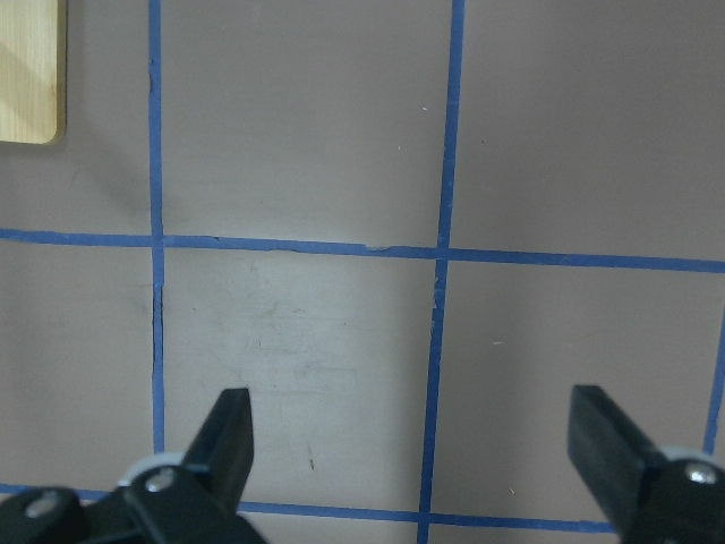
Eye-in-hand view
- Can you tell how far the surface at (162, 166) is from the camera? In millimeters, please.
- 430 mm.
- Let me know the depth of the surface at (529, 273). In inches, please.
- 17.0 in.
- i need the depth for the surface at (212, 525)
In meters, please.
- 0.080 m.
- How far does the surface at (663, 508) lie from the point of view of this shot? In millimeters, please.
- 87 mm.
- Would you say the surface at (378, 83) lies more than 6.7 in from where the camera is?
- Yep.
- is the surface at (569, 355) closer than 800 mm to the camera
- Yep.
